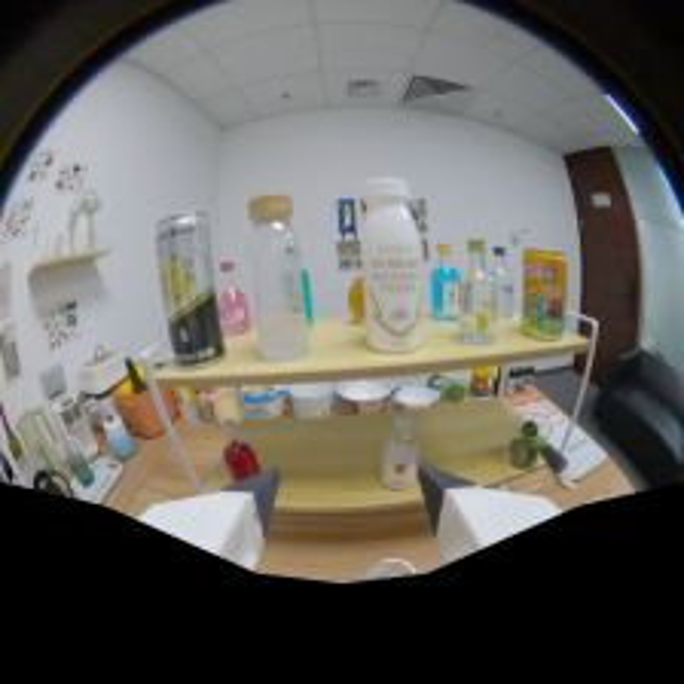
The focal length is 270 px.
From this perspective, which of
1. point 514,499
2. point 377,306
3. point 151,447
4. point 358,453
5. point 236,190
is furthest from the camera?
point 236,190

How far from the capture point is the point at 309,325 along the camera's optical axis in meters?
0.34

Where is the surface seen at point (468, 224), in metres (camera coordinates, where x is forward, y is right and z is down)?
(1.850, 1.035, -0.978)

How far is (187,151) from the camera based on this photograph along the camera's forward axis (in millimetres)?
1180

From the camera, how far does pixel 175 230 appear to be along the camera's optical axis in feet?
0.60

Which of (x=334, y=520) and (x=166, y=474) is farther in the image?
(x=166, y=474)

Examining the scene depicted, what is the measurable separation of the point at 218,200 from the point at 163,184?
0.80 m

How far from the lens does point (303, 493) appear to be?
280mm

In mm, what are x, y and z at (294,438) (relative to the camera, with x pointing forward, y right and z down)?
(391, -73, 146)

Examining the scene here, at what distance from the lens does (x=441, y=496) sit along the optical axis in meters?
0.09

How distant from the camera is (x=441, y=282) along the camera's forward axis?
0.31 m

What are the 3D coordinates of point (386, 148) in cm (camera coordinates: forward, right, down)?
(168.1, 35.2, -156.4)

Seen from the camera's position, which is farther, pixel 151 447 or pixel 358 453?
pixel 151 447

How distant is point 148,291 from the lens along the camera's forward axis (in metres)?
1.05

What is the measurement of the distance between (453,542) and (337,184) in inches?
84.58

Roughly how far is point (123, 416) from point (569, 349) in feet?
3.32

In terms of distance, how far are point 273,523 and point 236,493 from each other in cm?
40.1

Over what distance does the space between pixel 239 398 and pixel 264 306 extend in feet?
0.91

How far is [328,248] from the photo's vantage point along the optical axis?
1.93m

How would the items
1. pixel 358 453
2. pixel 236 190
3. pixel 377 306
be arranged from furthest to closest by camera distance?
1. pixel 236 190
2. pixel 358 453
3. pixel 377 306

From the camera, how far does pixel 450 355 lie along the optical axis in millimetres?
208

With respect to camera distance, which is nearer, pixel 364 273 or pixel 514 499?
pixel 514 499

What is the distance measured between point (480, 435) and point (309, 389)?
0.47m
